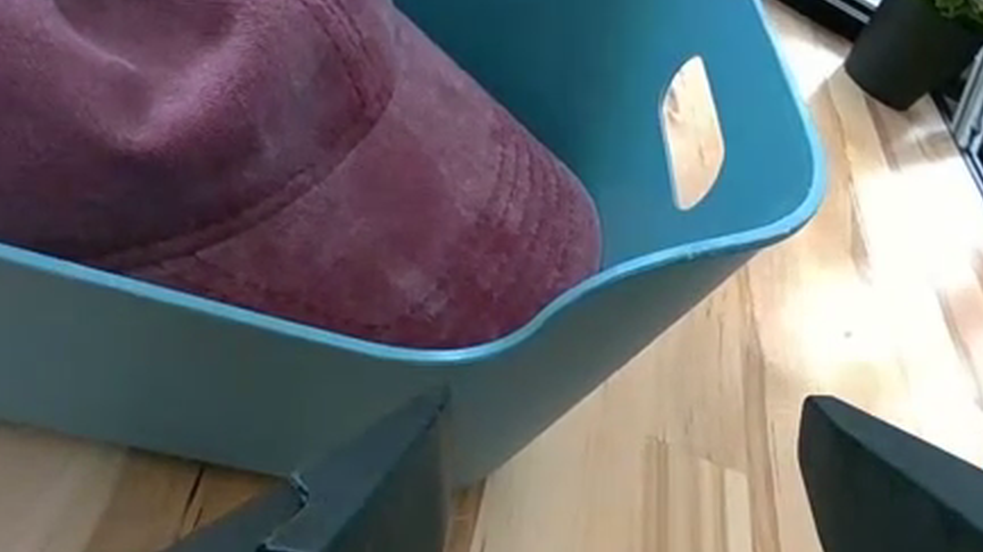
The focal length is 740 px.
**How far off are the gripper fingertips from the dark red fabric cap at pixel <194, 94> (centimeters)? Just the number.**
10

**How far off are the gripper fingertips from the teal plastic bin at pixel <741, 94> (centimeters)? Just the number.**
9

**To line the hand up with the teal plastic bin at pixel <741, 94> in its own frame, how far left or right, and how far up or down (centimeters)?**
right: 3, up: 4

